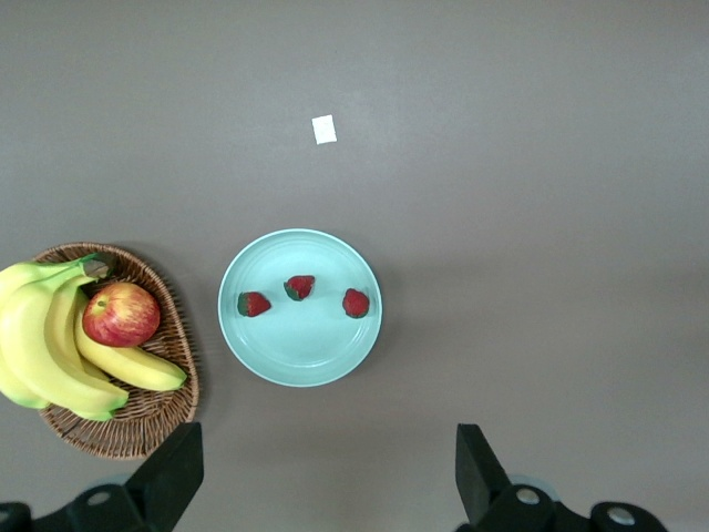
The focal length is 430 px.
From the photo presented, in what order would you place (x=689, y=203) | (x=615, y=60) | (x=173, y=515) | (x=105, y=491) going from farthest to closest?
(x=689, y=203) → (x=615, y=60) → (x=173, y=515) → (x=105, y=491)

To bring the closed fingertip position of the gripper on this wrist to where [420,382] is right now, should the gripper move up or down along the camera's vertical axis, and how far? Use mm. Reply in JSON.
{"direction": "down", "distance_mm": 85}

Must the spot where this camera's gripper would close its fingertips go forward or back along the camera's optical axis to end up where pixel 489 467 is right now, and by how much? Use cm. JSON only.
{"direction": "back", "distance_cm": 4.5}

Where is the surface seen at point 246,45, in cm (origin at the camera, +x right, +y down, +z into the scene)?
(-12.7, -25.7, 48.7)

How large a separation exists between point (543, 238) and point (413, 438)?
31.2 cm

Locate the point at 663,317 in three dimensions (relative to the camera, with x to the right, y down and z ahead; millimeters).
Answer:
(395, 60, 551)

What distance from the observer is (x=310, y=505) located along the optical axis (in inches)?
23.53

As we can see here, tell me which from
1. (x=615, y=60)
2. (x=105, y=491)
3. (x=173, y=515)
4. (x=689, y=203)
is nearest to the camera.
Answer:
(x=105, y=491)

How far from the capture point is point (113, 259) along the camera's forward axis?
49.8cm

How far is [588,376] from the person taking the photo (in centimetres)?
56.5

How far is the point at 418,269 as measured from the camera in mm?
537

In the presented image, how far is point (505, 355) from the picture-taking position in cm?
55.8

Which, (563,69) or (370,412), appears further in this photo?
(370,412)

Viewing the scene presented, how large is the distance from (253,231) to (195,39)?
22.6 centimetres

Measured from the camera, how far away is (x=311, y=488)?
1.943 ft

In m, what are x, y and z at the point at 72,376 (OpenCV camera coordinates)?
(-0.311, 0.115, 0.463)

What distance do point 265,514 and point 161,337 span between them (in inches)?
11.47

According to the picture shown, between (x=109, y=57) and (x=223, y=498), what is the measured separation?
0.581 metres

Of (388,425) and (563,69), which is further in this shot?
(388,425)

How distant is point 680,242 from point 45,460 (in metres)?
0.882

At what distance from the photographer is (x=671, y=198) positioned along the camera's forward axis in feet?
1.718

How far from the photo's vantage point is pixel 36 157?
50.8 cm

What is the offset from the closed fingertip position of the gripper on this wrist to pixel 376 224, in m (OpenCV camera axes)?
(0.032, -0.119, 0.362)

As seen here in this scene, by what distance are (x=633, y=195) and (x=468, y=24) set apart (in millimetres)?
286

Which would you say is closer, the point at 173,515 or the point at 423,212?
the point at 173,515

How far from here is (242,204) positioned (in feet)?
1.705

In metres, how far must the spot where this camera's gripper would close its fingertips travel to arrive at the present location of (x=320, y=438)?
0.447
